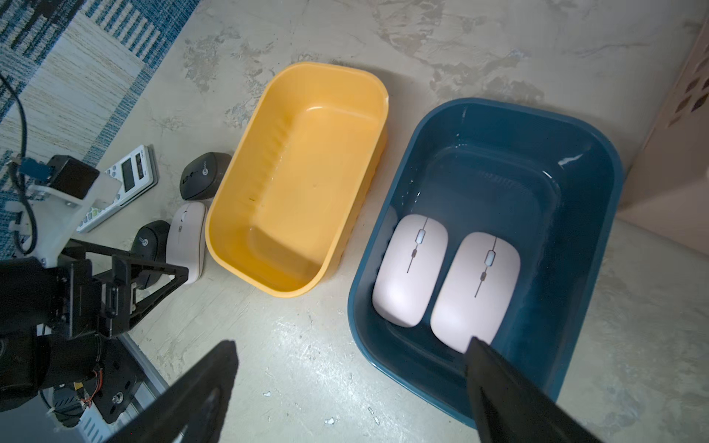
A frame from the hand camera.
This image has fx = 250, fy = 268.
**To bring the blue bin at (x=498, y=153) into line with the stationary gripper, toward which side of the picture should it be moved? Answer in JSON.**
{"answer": "left"}

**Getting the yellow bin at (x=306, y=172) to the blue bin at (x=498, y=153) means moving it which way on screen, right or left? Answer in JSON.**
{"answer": "right"}

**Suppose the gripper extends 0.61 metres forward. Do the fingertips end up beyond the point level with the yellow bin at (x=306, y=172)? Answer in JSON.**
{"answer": true}

